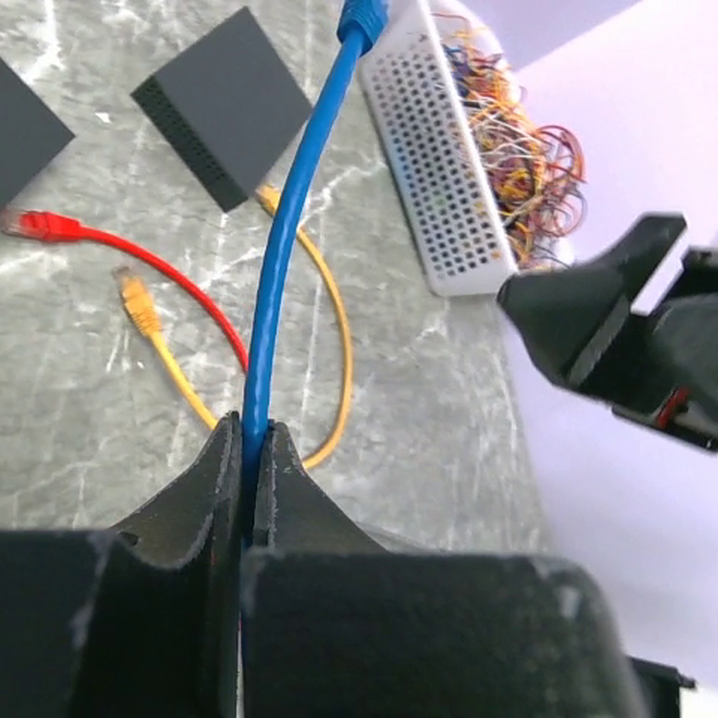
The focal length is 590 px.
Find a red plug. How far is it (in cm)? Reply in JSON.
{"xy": [33, 225], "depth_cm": 29.3}
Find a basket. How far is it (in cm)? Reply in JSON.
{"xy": [412, 96], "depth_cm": 60.0}
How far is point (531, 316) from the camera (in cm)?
25.8
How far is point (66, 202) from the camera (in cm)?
32.4
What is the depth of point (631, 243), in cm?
28.7
